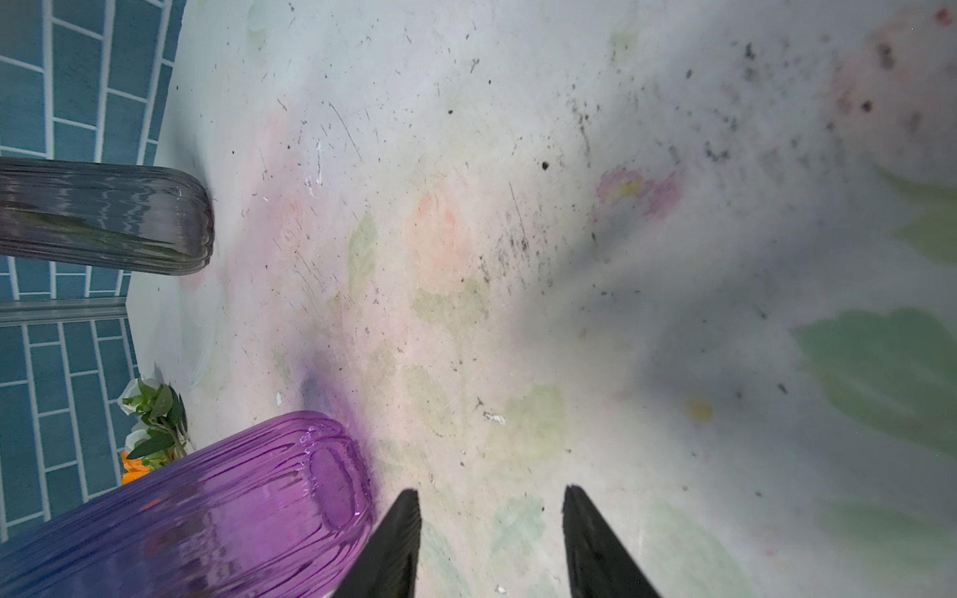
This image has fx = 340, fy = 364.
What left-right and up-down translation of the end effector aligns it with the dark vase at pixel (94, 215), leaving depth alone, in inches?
Left by 14.1 inches and up by 0.9 inches
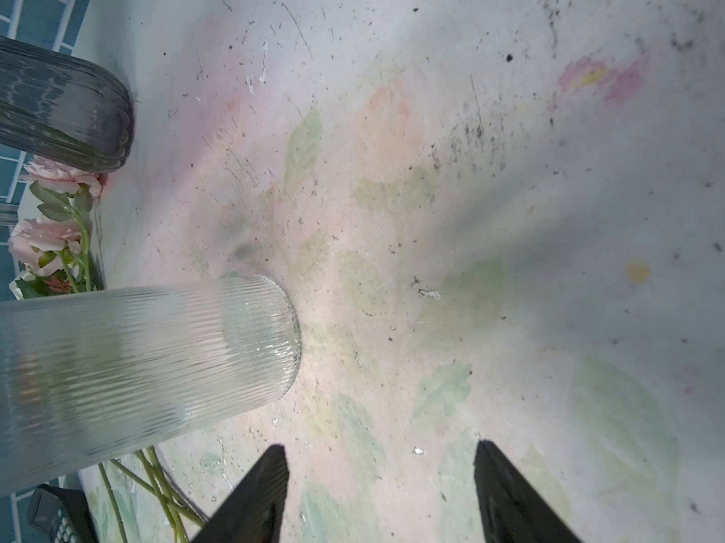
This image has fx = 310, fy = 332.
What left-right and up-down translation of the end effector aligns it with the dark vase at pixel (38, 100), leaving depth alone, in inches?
Left by 12.6 inches and up by 4.0 inches
